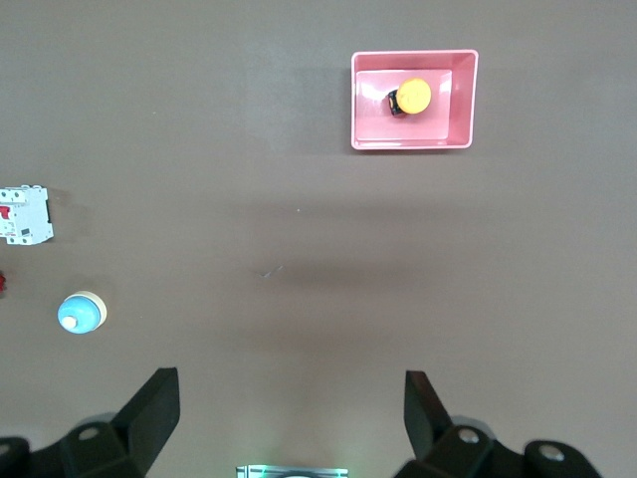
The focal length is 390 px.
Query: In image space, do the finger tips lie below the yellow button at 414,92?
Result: yes
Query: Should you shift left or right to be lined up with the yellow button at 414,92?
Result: right
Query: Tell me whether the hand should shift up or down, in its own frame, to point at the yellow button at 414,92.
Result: up
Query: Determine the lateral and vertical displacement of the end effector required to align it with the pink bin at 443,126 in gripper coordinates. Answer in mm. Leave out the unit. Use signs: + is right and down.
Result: [+179, -171]
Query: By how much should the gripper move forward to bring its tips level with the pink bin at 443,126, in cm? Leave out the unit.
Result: 37.4
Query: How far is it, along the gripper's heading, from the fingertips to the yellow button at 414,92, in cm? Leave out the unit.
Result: 29.3
